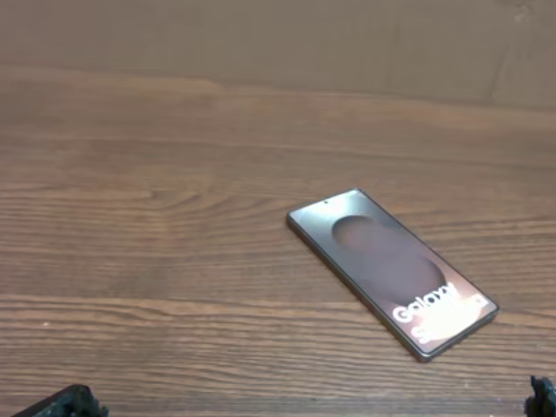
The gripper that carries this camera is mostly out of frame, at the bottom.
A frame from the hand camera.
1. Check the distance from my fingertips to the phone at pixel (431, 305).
230 mm
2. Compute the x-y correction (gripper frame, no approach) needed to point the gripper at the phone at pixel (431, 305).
79 mm to the right, 100 mm down
